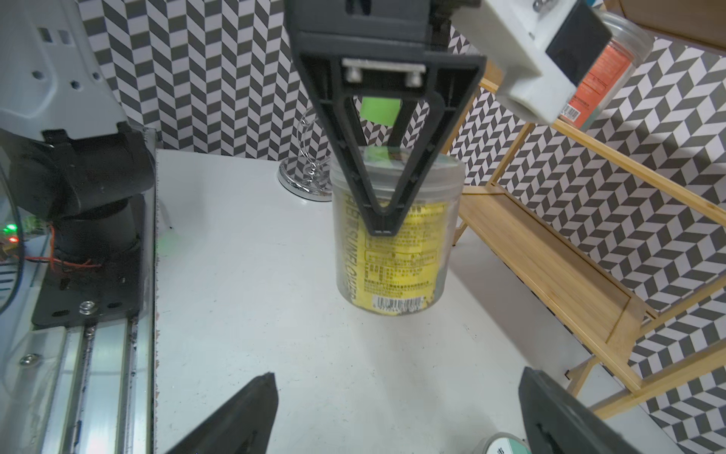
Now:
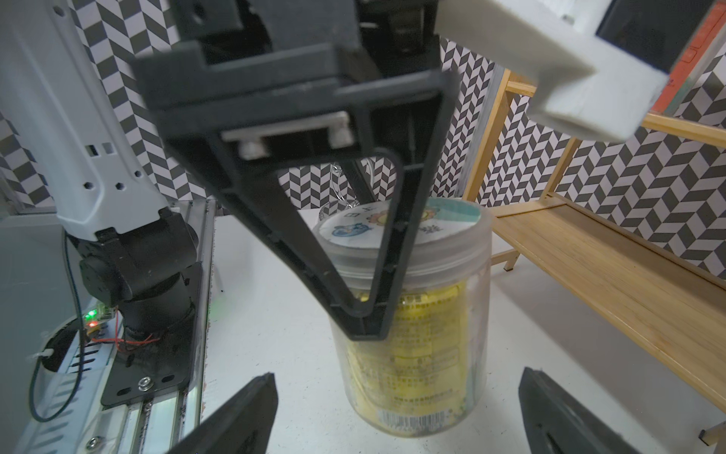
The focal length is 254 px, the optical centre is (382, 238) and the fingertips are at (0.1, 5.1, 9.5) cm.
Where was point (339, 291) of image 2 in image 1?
[371, 195]
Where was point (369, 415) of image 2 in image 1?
[364, 303]
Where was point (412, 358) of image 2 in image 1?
[408, 253]
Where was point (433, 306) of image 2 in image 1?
[428, 217]
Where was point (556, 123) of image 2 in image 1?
[514, 105]
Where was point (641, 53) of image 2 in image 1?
[565, 70]
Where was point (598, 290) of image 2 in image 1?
[517, 257]
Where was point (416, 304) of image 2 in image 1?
[417, 214]
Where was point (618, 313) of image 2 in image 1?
[528, 273]
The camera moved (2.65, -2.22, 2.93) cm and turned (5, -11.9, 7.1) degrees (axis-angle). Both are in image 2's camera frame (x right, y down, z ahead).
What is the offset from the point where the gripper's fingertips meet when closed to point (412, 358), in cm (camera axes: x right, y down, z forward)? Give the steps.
Match in image 1: (408, 253)
Lens distortion: small, but non-square pixels can throw off triangulation
Depth by eye ≈ 9.8 cm
Right of the camera ≈ 1.1 cm
Down from the camera ≈ 4.3 cm
Offset = (right, down, depth) - fingertips = (1.1, 4.3, 9.8) - (0.1, 5.1, 9.5) = (1.0, -0.8, 0.3) cm
Between the fingers? maybe
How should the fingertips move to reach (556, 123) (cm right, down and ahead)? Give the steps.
Match in image 1: (514, 105)
Lens distortion: small, but non-square pixels can throw off triangulation
Depth by eye ≈ 9.2 cm
Right of the camera ≈ 6.2 cm
Down from the camera ≈ -3.9 cm
Offset = (right, down, depth) - fingertips = (6.2, -3.9, 9.2) - (0.1, 5.1, 9.5) = (6.1, -9.0, -0.3) cm
Between the fingers? no
